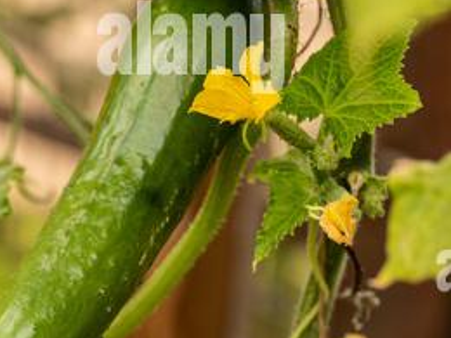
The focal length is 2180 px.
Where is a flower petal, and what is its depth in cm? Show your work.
Pixel: (224, 97)
Opposite edges: (200, 91), (250, 104)
Size in the image = sqrt((250 - 200)^2 + (104 - 91)^2) = 52 px
True size: about 2.0 cm
Depth = focal length * true size / size in the image = 2180 * 2.0 / 52 = 83.8 cm
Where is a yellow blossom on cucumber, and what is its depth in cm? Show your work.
Pixel: (238, 91)
Opposite edges: (191, 111), (262, 78)
Size in the image = sqrt((262 - 191)^2 + (111 - 78)^2) = 78 px
True size: about 3.0 cm
Depth = focal length * true size / size in the image = 2180 * 3.0 / 78 = 83.8 cm
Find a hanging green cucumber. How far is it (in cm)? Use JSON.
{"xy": [111, 205], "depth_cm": 90.9}
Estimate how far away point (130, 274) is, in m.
0.905
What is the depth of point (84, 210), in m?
0.909
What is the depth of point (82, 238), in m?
0.896
